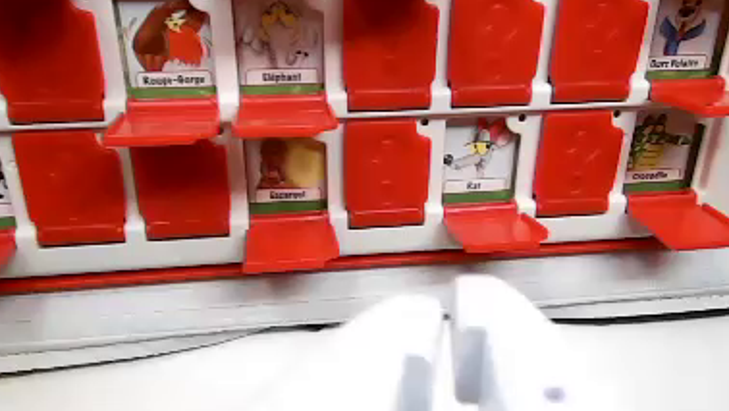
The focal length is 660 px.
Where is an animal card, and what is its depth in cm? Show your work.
Location: (481, 155)
Edge pixels: (480, 118), (480, 203)
Size in pixels = 203 - 118 = 85 px
Physical size ≈ 2.9 cm
Distance from the camera = focal length · physical size / size in pixels = 660 · 2.9 / 85 = 22.5 cm
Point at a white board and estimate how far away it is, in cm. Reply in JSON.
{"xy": [400, 236], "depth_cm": 22.4}
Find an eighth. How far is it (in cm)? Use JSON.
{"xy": [683, 219], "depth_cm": 22.3}
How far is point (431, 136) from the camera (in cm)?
21.3
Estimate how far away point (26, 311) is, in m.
0.217
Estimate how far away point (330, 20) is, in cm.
19.3
